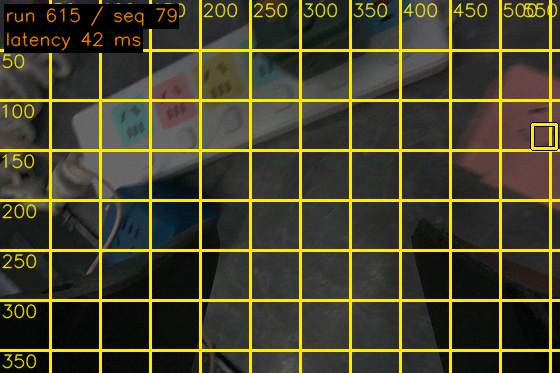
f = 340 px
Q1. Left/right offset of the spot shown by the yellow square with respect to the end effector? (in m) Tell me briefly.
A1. It comes to 0.117 metres right.

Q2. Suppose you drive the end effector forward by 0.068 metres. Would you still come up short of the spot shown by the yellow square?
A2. No.

